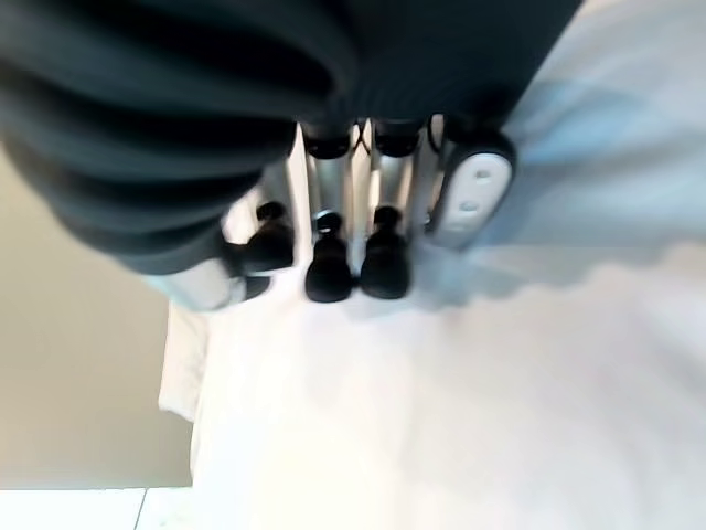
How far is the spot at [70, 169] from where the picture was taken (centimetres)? The camera sees the spot at [70, 169] at a depth of 5.8 centimetres.
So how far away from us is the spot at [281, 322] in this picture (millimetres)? The camera is separated from the spot at [281, 322] by 205 millimetres.
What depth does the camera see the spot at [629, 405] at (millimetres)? Measured from the camera, the spot at [629, 405] is 114 millimetres away.
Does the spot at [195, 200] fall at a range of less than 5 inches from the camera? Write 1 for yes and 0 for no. 1
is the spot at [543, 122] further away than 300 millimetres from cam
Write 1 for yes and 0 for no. 0
